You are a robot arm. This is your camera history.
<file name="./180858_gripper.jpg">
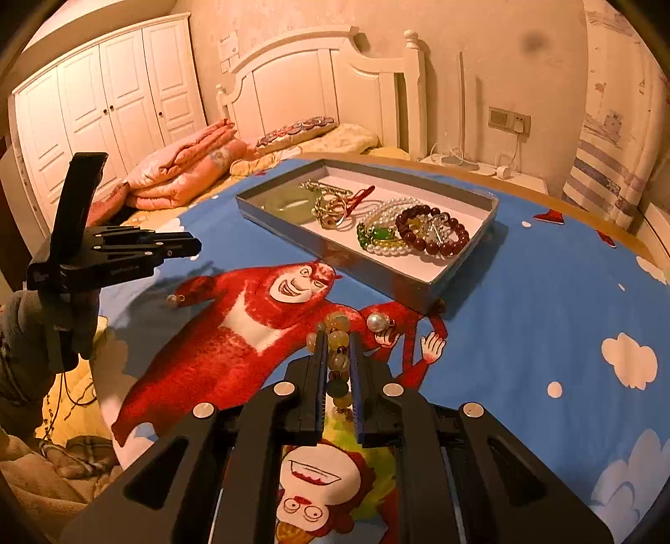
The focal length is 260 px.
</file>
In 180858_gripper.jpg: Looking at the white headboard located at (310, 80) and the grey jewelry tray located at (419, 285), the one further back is the white headboard.
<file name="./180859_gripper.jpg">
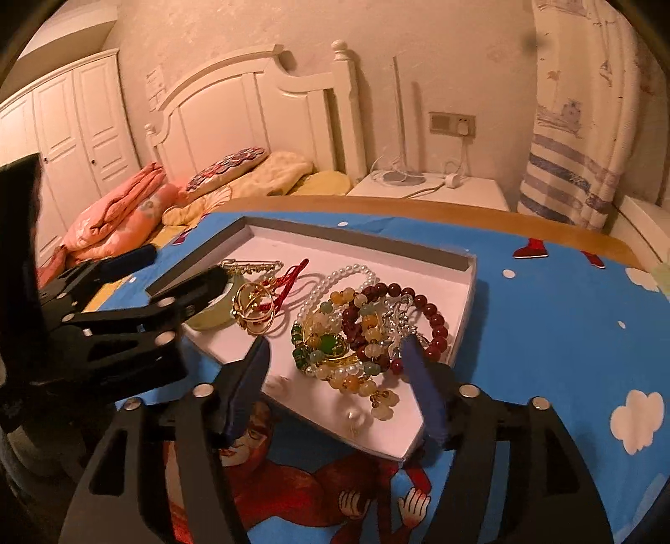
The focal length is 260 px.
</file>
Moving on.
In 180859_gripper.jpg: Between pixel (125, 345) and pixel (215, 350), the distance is 12.4 centimetres.
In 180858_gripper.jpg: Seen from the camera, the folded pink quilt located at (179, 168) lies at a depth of 90.2 centimetres.
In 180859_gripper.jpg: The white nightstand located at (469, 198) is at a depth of 68.7 centimetres.
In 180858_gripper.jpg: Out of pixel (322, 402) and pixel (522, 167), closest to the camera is pixel (322, 402).
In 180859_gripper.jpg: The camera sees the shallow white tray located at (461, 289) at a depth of 20.7 centimetres.
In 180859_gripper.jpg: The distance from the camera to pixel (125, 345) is 7.8 centimetres.
